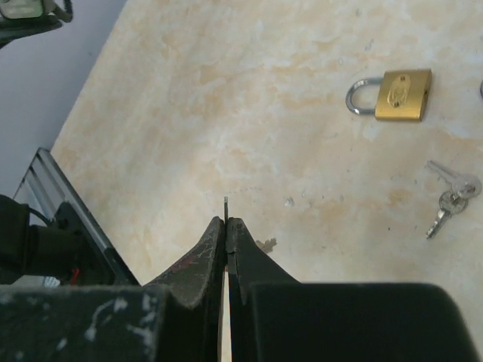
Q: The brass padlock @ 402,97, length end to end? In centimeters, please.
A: That's around 6.0 cm.
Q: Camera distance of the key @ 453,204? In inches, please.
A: Around 8.2 in.
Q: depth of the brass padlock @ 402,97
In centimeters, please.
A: That's 23.5 cm.
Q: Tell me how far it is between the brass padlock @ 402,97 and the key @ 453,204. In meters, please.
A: roughly 0.080 m
